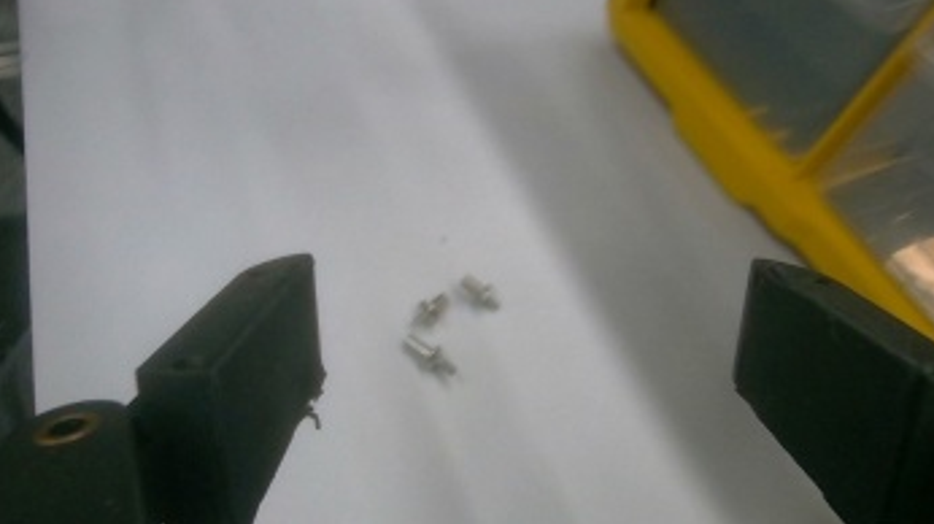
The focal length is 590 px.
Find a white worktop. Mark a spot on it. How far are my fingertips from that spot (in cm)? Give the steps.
Where the fingertips would meet: pixel (520, 282), depth ~ 11.2 cm
White worktop: pixel (174, 128), depth ~ 24.3 cm
Forward = object depth - fingertip depth = 24.3 - 11.2 = 13.1 cm
Right of the fingertips ~ -13.3 cm
Down from the fingertips ~ -5.6 cm
Distance = sqrt(forward**2 + right**2 + down**2) = sqrt(13.1**2 + (-13.3)**2 + (-5.6)**2) = 19.5 cm
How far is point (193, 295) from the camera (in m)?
0.202
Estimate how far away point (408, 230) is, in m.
0.231
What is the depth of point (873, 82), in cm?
20.4
